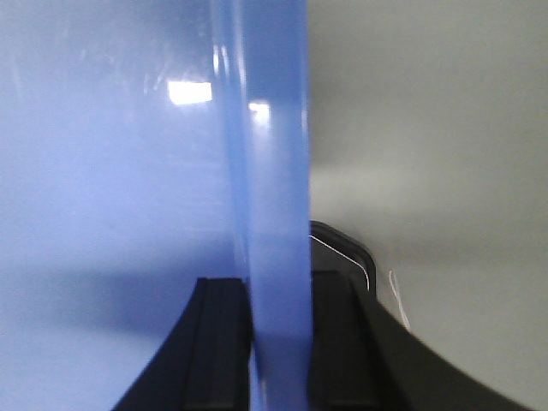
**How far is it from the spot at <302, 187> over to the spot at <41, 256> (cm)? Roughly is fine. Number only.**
10

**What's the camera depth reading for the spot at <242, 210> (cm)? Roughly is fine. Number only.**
11

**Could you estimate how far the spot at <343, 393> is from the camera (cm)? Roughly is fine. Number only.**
7

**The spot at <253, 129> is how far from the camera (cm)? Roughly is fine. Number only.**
9

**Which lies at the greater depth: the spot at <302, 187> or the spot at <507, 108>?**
spot at <507, 108>

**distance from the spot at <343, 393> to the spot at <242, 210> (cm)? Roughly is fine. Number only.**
5

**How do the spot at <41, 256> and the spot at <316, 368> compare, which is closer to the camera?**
spot at <316, 368>

